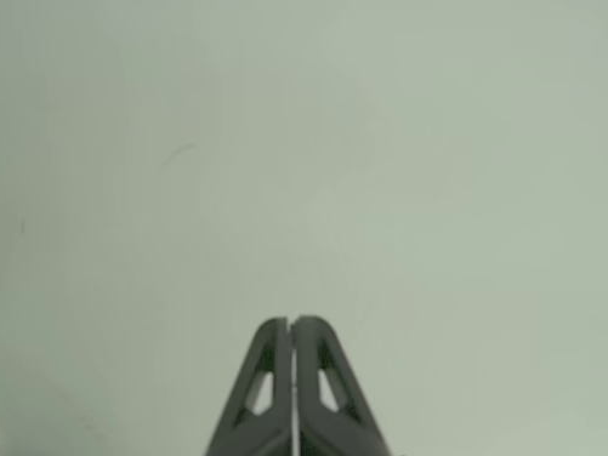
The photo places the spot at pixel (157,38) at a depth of 20.7 in.
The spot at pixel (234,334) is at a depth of 25.8 in.
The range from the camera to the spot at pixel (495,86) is 21.3 in.
